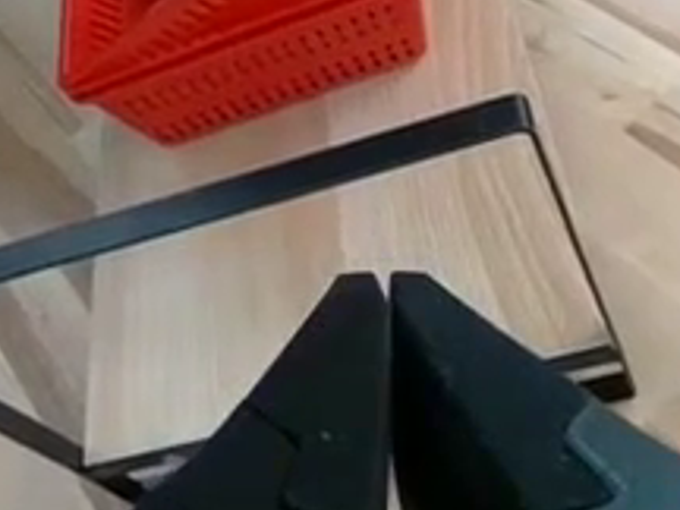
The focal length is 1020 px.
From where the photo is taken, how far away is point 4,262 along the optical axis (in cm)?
26.4

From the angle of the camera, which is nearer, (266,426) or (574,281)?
(266,426)

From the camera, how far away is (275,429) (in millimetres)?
72

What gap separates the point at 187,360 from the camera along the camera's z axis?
1.303 feet

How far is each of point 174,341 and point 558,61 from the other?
21.0 cm

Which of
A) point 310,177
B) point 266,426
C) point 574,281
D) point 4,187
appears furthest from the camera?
point 4,187

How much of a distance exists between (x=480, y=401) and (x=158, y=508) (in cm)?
2.6

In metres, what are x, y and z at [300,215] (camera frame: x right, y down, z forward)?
(-0.016, -0.016, 0.410)

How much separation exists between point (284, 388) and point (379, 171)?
164mm

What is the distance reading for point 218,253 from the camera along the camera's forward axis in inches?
16.36

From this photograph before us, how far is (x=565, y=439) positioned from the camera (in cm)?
7.2

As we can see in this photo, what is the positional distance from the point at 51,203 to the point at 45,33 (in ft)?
0.430

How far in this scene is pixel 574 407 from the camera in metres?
0.077

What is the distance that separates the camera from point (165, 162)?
1.481 ft

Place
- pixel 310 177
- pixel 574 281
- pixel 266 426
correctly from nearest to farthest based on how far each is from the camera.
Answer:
pixel 266 426
pixel 310 177
pixel 574 281

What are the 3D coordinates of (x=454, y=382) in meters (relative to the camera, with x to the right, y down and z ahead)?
(0.009, 0.010, 0.081)

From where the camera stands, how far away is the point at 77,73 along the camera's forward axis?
39.3 cm

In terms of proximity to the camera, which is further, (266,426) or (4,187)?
(4,187)

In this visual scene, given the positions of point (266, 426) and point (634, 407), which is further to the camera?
point (634, 407)

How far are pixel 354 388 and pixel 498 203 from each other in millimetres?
309

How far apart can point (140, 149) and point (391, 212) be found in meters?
0.132

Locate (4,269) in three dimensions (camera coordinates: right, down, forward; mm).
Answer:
(-87, 3, 263)

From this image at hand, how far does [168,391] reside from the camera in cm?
39.3
